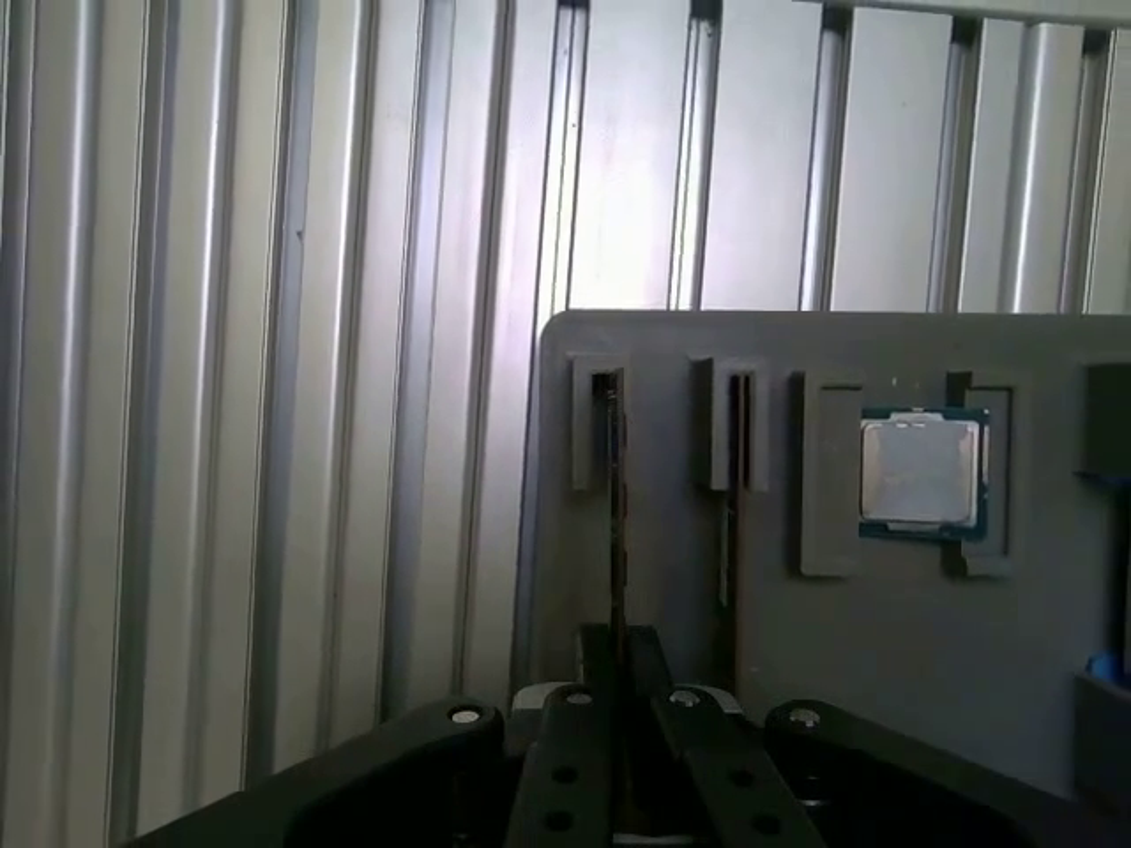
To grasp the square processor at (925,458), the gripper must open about 0.034 m.
